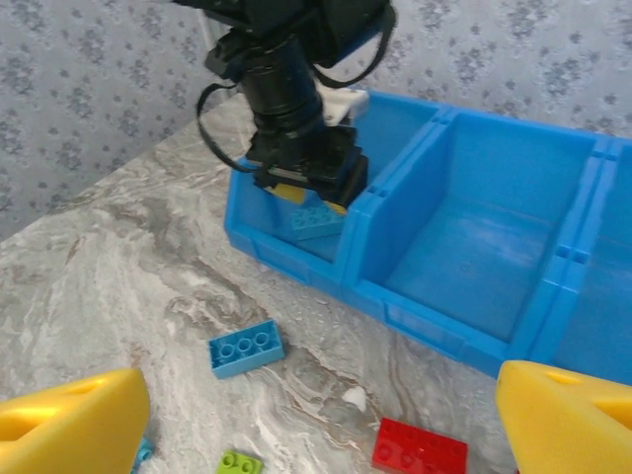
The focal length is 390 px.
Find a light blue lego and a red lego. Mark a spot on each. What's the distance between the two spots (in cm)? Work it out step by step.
Light blue lego: at (245, 348), depth ≈ 35.4 cm
Red lego: at (419, 450), depth ≈ 27.2 cm
Difference across the image ≈ 14.7 cm
Depth difference = 35.4 - 27.2 = 8.2 cm
Distance = √(difference across the image² + depth difference²) = √(14.7² + 8.2²) = 16.8 cm
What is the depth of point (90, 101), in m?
0.615
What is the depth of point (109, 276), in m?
0.459
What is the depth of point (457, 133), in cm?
42.7
